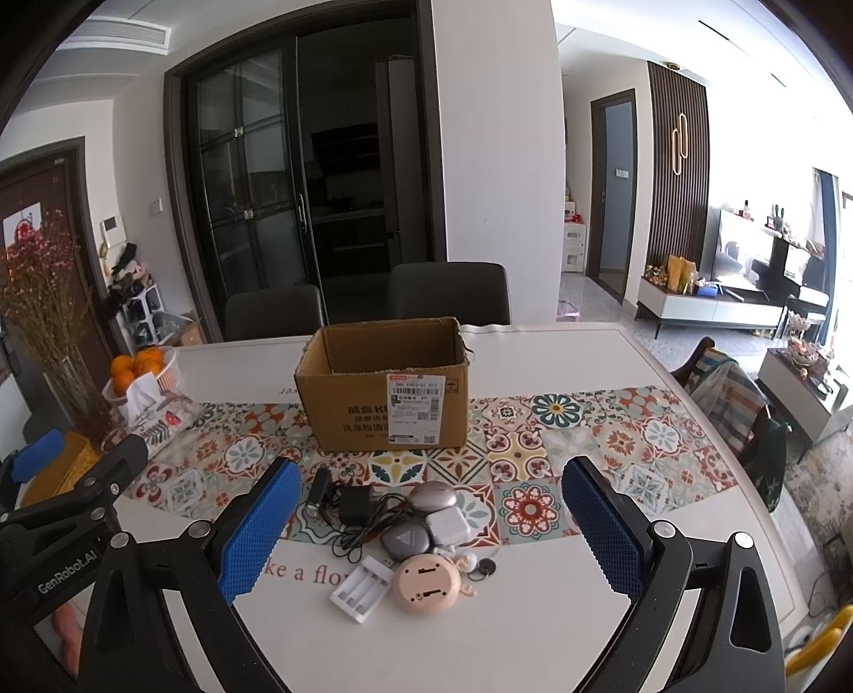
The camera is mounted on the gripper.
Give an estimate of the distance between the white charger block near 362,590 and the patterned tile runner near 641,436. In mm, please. It comes to 489 millimeters.
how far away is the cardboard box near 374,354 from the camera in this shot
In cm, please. The depth is 56.9 centimeters.
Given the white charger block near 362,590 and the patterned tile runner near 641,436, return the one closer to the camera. The white charger block sits closer.
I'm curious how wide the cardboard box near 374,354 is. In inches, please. Around 9.1 inches across.
